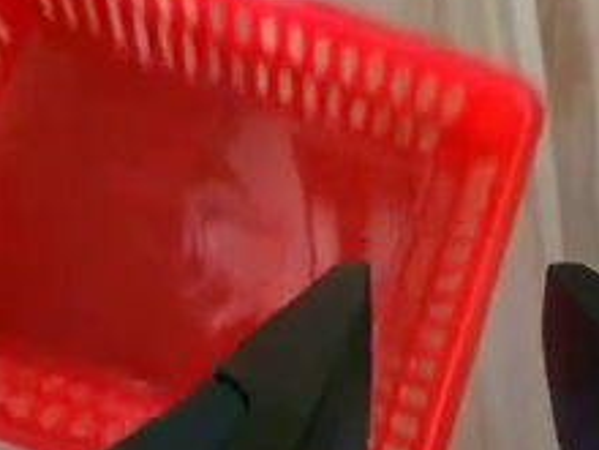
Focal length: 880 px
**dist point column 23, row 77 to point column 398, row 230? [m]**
0.117 meters

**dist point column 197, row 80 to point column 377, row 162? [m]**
0.058 meters

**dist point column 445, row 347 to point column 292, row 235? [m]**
0.066 meters

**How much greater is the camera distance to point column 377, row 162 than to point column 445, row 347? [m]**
0.051 meters

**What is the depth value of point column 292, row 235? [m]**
0.259 meters

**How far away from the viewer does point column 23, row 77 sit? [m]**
0.260 meters

